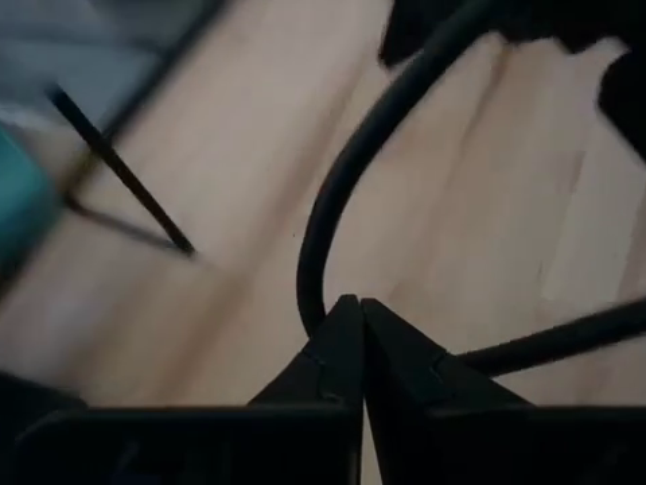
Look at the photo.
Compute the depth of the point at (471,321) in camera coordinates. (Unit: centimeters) 28.9 centimeters
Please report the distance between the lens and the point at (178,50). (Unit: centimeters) 55.2 centimeters
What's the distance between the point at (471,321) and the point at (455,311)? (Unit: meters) 0.012 meters
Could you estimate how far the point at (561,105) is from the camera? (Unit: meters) 0.347 meters
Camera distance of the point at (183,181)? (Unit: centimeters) 44.0 centimeters
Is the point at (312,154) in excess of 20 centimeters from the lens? yes
